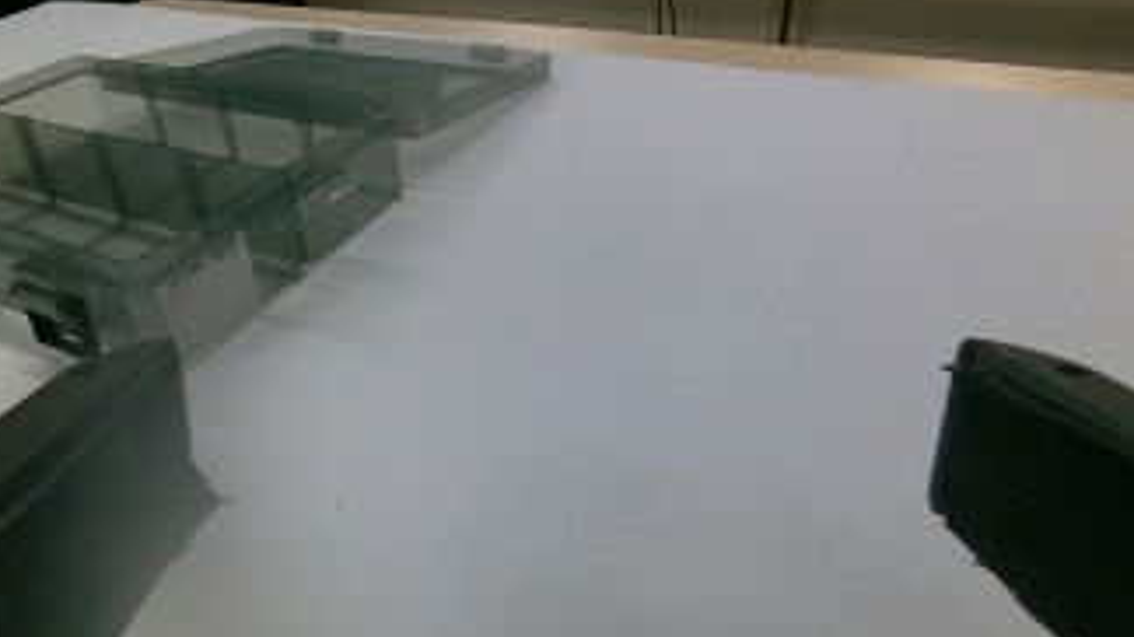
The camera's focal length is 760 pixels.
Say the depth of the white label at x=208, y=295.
23.2 centimeters or so.

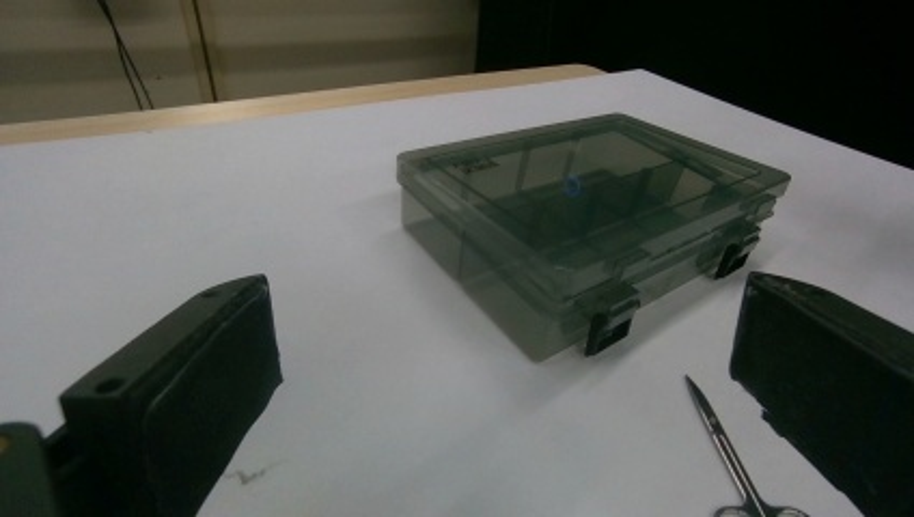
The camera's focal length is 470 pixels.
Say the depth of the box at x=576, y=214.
28.1 centimeters or so.

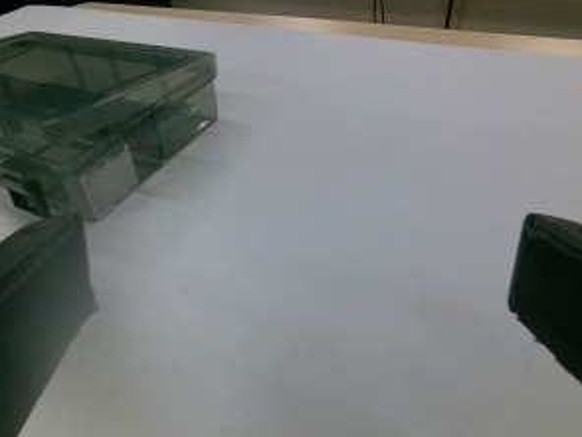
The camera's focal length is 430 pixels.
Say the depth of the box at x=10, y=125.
21.1 centimeters or so.

